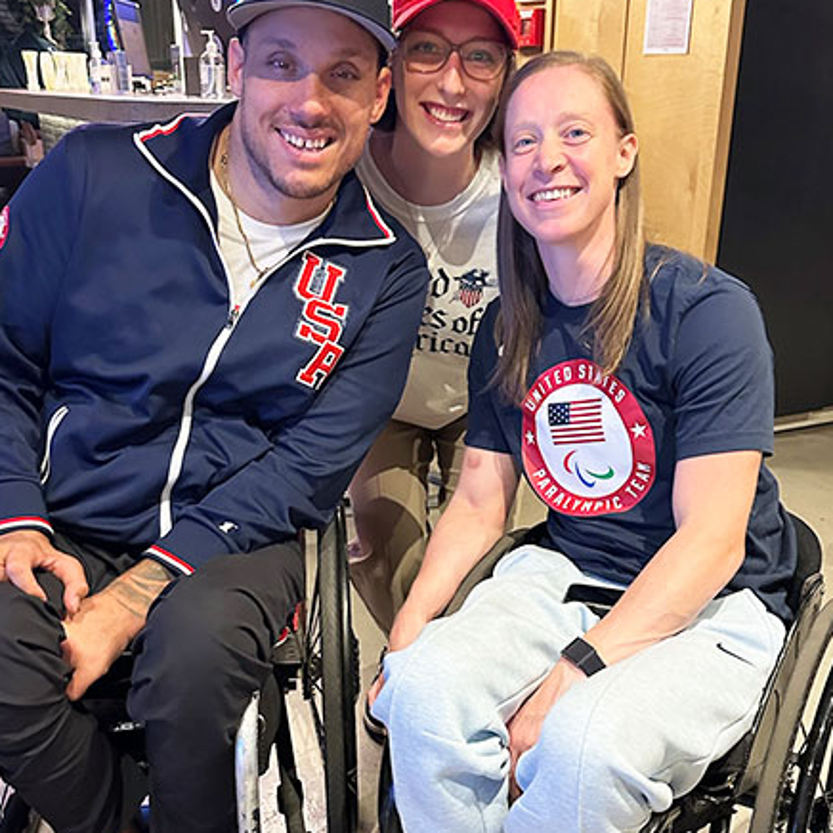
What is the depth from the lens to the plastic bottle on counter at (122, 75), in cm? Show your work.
Edges: (116, 50), (128, 94)
True size across the view ≈ 24.8 cm
Size in pixels = sqrt((128 - 116)^2 + (94 - 50)^2) = 46 px
Focal length ≈ 1090 px
Depth = focal length * true size / size in pixels = 1090 * 24.8 / 46 = 587.7 cm
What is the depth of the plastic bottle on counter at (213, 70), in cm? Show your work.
Edges: (211, 31), (211, 100)
True size across the view ≈ 32.0 cm
Size in pixels = 100 - 31 = 69 px
Depth = focal length * true size / size in pixels = 1090 * 32.0 / 69 = 505.5 cm
